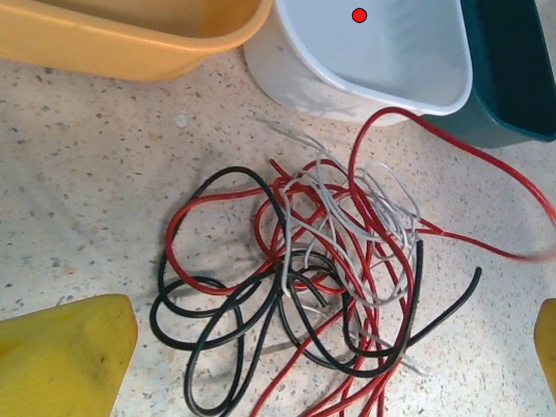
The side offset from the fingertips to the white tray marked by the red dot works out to 1.9 centimetres right.
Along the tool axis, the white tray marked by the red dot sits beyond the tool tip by 28.7 centimetres.
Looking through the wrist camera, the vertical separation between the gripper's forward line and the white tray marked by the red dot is 3.5 centimetres up.
